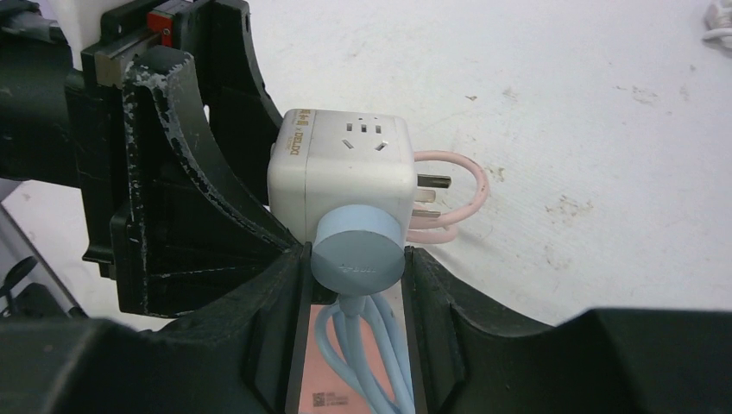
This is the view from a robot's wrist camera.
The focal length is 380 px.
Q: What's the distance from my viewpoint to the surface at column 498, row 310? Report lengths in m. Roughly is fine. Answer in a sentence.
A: Measured from the camera, the surface at column 498, row 310 is 0.08 meters away.
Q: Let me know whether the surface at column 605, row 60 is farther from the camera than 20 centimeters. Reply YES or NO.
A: YES
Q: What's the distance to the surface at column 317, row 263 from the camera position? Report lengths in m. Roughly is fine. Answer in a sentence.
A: The depth of the surface at column 317, row 263 is 0.14 meters.
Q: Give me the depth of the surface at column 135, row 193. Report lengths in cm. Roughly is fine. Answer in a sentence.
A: The camera sees the surface at column 135, row 193 at a depth of 11 centimeters.
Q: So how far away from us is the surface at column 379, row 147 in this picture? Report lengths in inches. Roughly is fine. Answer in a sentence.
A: The surface at column 379, row 147 has a depth from the camera of 6 inches.
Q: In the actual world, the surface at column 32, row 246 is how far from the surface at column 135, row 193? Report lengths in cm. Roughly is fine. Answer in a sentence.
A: The vector from the surface at column 32, row 246 to the surface at column 135, row 193 has a length of 48 centimeters.
